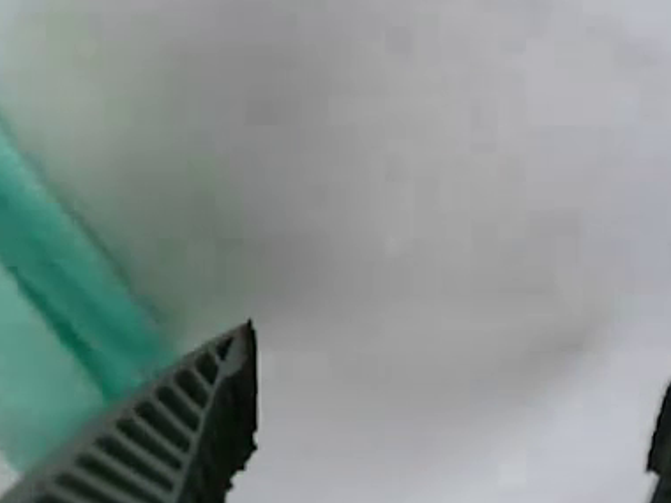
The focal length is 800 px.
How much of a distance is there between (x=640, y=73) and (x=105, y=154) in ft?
0.26

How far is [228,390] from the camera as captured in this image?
0.11 m

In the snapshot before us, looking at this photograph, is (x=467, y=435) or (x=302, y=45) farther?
(x=467, y=435)

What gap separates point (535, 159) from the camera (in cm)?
12.5

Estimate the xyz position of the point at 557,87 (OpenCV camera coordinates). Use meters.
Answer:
(0.032, -0.024, 0.116)

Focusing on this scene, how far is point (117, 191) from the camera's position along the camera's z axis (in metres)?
0.13

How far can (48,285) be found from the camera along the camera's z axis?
138 mm

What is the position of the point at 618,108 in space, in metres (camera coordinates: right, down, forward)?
(0.042, -0.021, 0.119)

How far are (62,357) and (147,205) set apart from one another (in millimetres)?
38

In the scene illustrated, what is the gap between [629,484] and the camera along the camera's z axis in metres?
0.20

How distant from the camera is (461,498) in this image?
0.20m

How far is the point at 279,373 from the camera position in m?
0.16

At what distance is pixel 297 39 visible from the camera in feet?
0.35

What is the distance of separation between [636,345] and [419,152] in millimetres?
69

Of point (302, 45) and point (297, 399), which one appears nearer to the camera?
point (302, 45)

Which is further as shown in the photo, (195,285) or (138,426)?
(195,285)

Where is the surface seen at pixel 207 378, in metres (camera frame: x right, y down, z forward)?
(-0.019, 0.019, 0.118)

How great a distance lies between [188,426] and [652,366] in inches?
4.05

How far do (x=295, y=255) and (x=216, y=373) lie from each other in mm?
28

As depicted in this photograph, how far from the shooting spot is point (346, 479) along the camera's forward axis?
0.611ft
